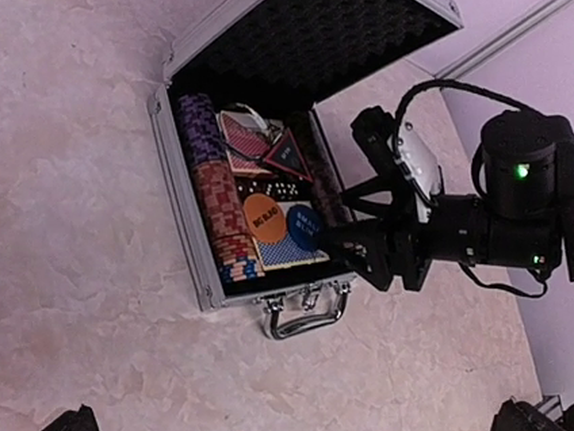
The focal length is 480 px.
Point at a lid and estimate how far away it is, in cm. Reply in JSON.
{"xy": [325, 12], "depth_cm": 36.8}
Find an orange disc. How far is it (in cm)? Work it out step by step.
Position in the image: (266, 218)
Edges: (257, 194), (274, 243)
Span in the image = √((274 - 257)² + (243 - 194)²) = 52 px
Real span ≈ 4.7 cm
Depth = focal length × real span / span in the image = 480 × 4.7 / 52 = 43.4 cm
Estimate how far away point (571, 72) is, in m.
0.834
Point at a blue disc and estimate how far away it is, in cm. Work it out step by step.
Position in the image: (305, 222)
Edges: (304, 206), (304, 250)
Span in the image = 250 - 206 = 44 px
Real span ≈ 4.5 cm
Depth = focal length × real span / span in the image = 480 × 4.5 / 44 = 49.1 cm
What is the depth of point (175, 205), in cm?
40.3
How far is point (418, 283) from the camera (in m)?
0.396
